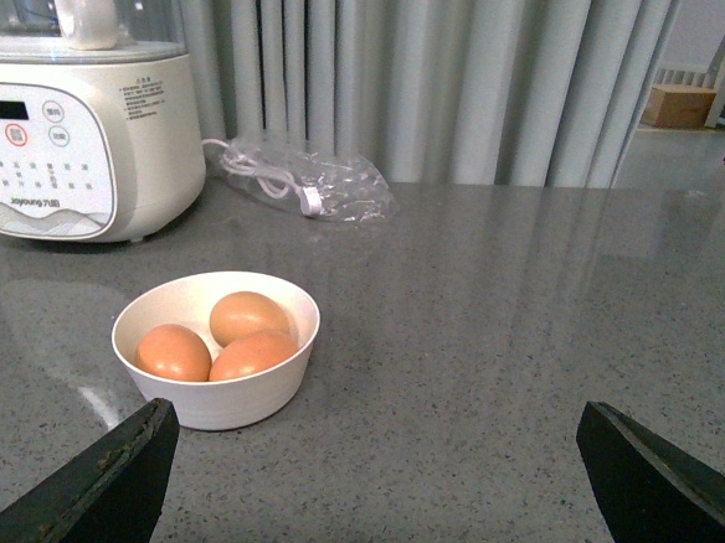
(1) Please report the distance between the fingertips and the round white bowl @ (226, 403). (Unit: inches)
Solution: ~6.6 inches
